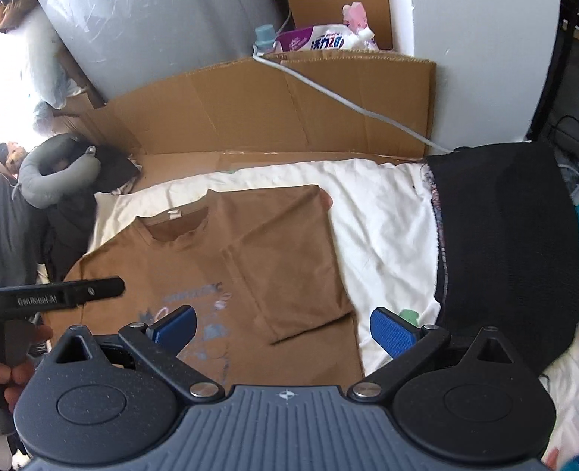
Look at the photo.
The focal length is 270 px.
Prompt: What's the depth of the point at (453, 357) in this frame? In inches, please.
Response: The depth is 3.0 in.

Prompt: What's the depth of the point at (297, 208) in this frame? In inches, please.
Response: The depth is 18.5 in.

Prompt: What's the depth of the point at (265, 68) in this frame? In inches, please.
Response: The depth is 15.9 in.

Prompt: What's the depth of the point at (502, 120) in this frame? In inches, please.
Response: The depth is 13.0 in.

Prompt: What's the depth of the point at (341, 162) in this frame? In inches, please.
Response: The depth is 19.5 in.

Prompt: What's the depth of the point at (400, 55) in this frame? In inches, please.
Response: The depth is 12.5 in.

